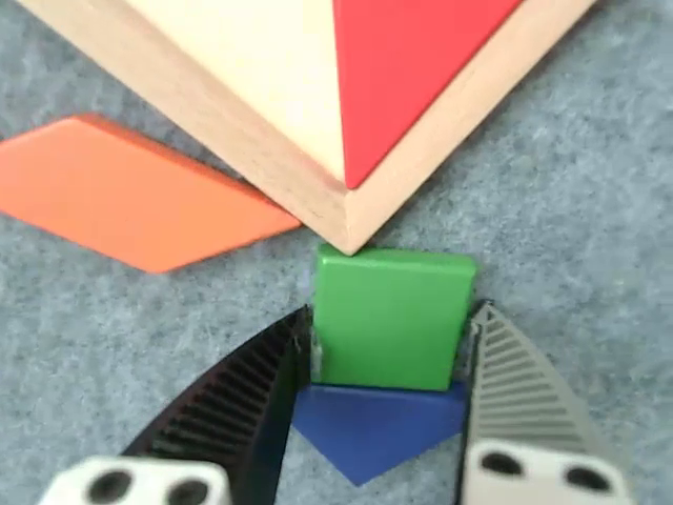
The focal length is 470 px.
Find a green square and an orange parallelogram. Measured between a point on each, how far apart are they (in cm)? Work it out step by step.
Green square: at (392, 316), depth ≈ 10.7 cm
Orange parallelogram: at (131, 199), depth ≈ 9.6 cm
Offset across the image ≈ 6.0 cm
Depth offset = 10.7 − 9.6 = 1.1 cm
Straight-line distance = √(offset across the image² + depth offset²) = √(6.0² + 1.1²) = 6.1 cm
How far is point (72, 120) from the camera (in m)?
0.09
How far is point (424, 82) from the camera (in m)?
0.09
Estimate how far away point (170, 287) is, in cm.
11.6
